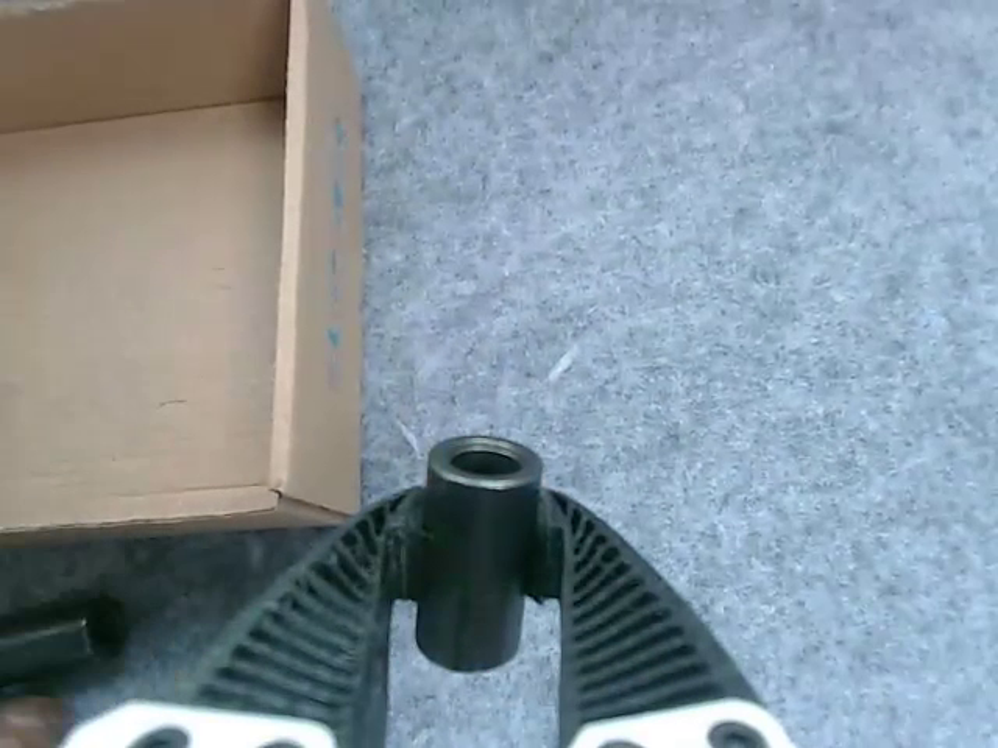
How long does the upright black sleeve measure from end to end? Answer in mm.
approximately 41mm
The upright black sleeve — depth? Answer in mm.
approximately 113mm
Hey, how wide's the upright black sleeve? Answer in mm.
approximately 21mm
